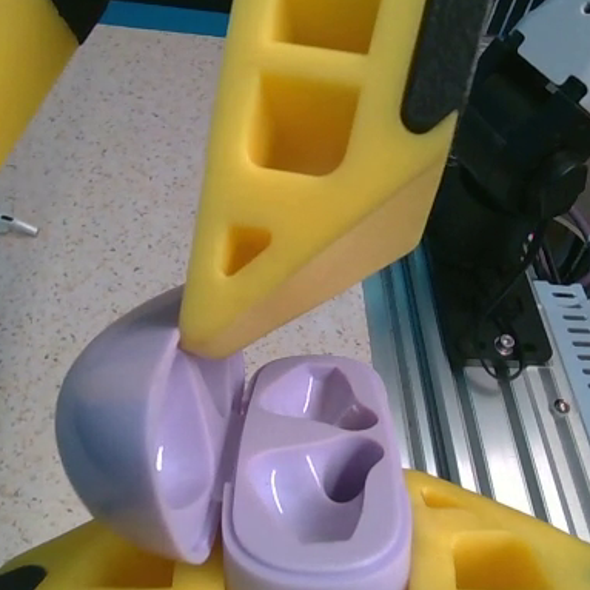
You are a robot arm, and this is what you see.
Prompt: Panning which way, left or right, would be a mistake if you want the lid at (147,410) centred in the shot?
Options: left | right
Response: right

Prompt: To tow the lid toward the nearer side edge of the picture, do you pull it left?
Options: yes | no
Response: yes

